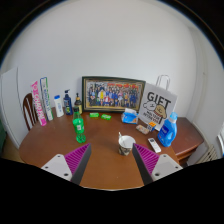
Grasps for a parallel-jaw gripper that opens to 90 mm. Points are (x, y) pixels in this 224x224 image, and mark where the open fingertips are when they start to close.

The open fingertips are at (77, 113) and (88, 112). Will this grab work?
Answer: No

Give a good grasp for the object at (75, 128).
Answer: [[70, 113], [82, 112]]

